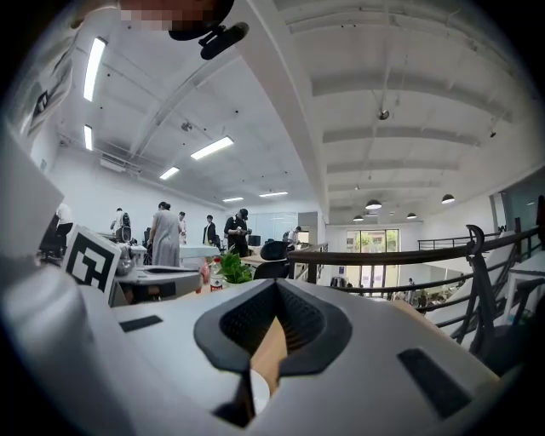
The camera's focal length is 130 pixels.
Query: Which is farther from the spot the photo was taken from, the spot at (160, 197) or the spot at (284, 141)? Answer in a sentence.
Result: Between the spot at (160, 197) and the spot at (284, 141), the one lying at greater depth is the spot at (160, 197).
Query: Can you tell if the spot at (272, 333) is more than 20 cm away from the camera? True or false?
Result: True
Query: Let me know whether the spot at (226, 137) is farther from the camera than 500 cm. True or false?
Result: False
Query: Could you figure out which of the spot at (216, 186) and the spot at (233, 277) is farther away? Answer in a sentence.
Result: From the camera's viewpoint, the farther of the spot at (216, 186) and the spot at (233, 277) is the spot at (216, 186).
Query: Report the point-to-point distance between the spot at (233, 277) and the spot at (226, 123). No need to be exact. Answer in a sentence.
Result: The distance separating the spot at (233, 277) and the spot at (226, 123) is roughly 350 cm.
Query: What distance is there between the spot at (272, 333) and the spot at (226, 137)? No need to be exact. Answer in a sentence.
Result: A straight line from the spot at (272, 333) to the spot at (226, 137) would be 275 cm long.
